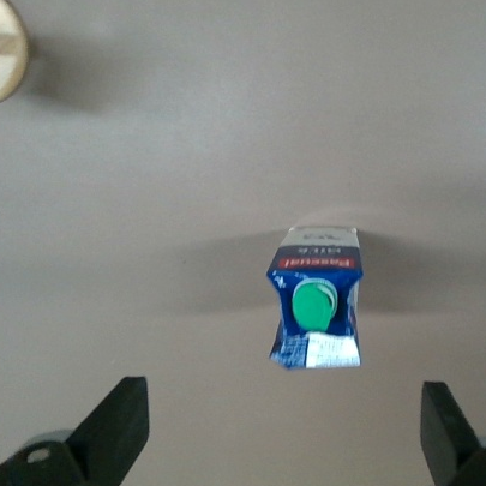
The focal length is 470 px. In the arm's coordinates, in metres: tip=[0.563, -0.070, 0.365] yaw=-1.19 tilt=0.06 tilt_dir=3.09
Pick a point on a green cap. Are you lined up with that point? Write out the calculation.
Green cap: at (315, 298)
Going straight down, the gripper lands at: (306, 285)
Offset right in the picture ≈ 0.006 m
Offset up in the picture ≈ -0.008 m
Picture right, in the arm's axes = (cos(yaw), sin(yaw)) = (cos(-1.19), sin(-1.19)) = (0.372, -0.928)
Picture up, in the arm's axes = (-sin(yaw), cos(yaw)) = (0.928, 0.372)
Move = offset right * picture right + offset up * picture up = 0.006 * (0.372, -0.928) + (-0.008) * (0.928, 0.372) = (-0.005, -0.009) m
Goal = tip + move = (0.563, -0.070) + (-0.005, -0.009) = (0.558, -0.079) m
Length of the move = sqrt((-0.005)^2 + (-0.009)^2) = 0.010 m
Lined up (within 0.02 m)? 0.010 < 0.02, so yes
